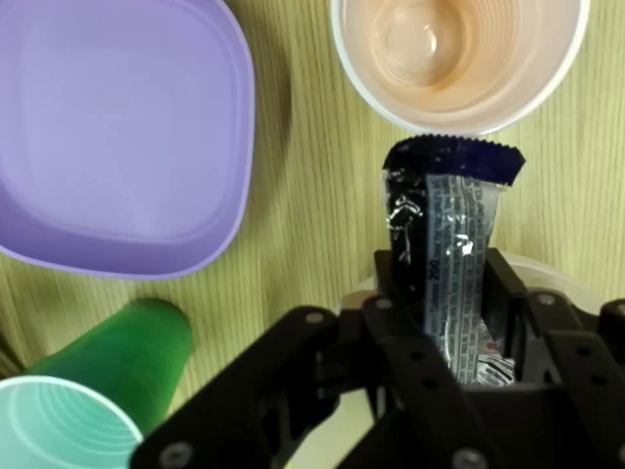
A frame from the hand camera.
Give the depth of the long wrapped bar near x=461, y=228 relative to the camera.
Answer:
14.7cm.
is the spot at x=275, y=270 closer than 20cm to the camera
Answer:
No
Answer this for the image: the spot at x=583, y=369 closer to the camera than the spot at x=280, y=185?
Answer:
Yes
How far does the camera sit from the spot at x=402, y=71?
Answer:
28.3cm or so.
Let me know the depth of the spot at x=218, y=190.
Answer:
Depth: 31.2cm.
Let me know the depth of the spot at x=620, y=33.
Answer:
Roughly 26.6cm.
